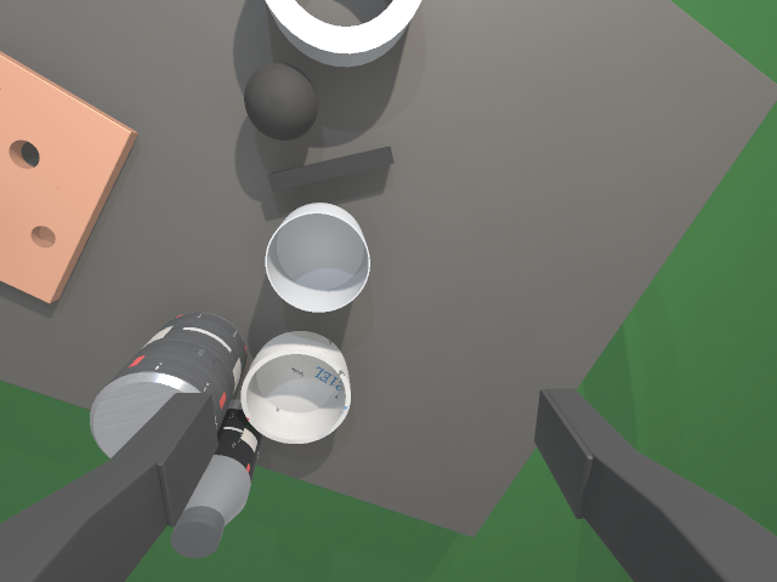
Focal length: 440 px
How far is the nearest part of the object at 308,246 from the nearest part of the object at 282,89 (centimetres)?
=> 4.7
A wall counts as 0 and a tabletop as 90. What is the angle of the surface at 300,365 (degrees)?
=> 90
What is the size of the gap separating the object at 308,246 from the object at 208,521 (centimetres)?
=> 12.1
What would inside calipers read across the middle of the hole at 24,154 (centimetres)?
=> 1.9
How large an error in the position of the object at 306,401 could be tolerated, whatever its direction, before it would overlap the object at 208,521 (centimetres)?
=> 0.8
